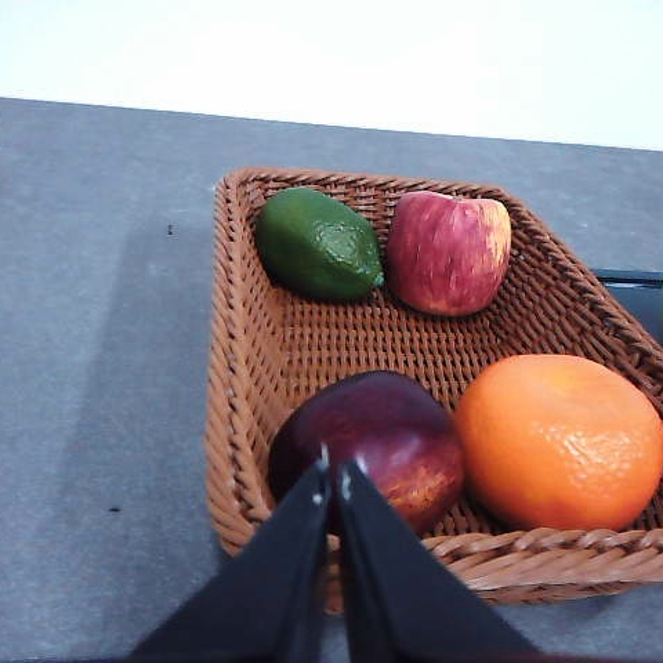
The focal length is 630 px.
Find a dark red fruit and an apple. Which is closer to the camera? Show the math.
Dark red fruit: pixel (377, 435), depth ~ 20.2 cm
Apple: pixel (448, 253), depth ~ 33.5 cm
Depths: 20.2 < 33.5
Answer: dark red fruit
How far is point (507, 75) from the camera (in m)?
0.699
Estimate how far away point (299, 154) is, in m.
0.616
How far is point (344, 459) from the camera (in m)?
0.198
